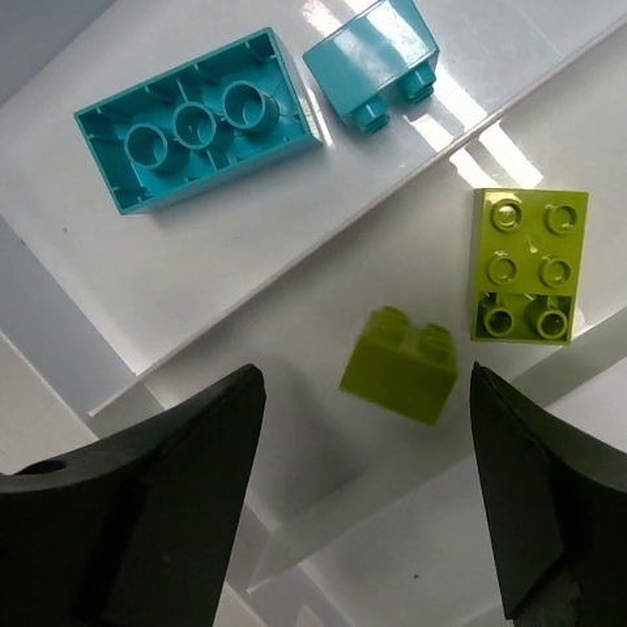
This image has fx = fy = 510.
**Tell the distance of the fingers tips to the white tray at column 153, row 280.
(A) 9 cm
(B) 2 cm
(C) 5 cm**
(A) 9 cm

